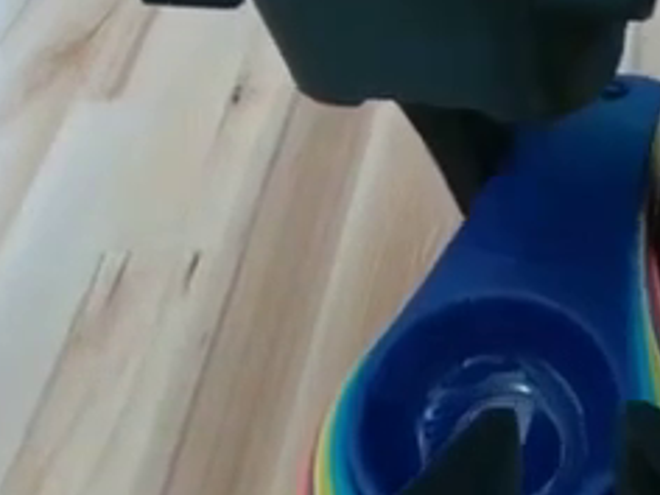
Operator: Tell me the distance from the camera to point 314,174.
A. 23 cm
B. 45 cm
C. 32 cm
D. 16 cm
Robot: C
Operator: Point 599,269 — depth?
A. 17 cm
B. 30 cm
Robot: A
Operator: How much further from the camera does point 57,233 appear to be than point 510,323?
A. 25 cm
B. 17 cm
Robot: B
Operator: By what amount is point 4,110 deeper than point 395,149?
A. 9 cm
B. 13 cm
Robot: A
Operator: does point 429,230 exceed 20 cm in distance from the camera
A. Yes
B. No
Robot: A
Operator: Could you work out the distance between point 314,174 and point 395,149 (centimetres)? No need to be exact.
Robot: 3 cm.
